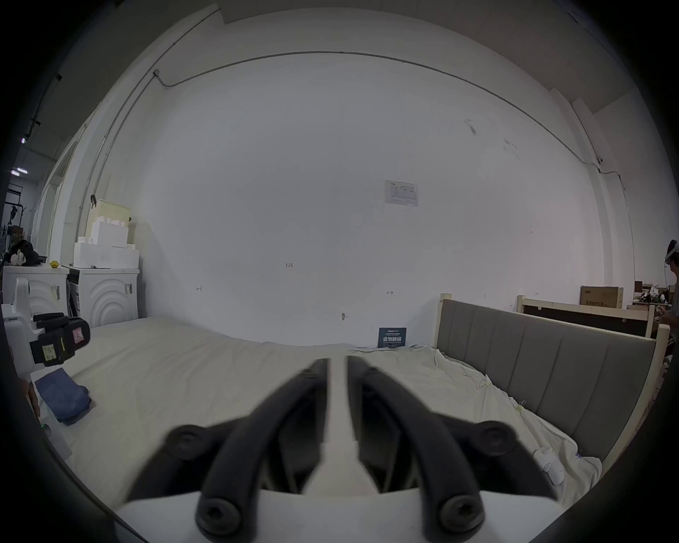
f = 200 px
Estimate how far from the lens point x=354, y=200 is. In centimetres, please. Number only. 118.0
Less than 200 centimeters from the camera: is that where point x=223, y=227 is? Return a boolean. True
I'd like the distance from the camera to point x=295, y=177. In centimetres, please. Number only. 116.9
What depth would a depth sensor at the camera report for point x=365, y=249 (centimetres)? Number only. 117.9
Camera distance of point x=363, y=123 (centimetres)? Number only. 118.6
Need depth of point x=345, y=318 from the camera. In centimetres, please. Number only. 116.4
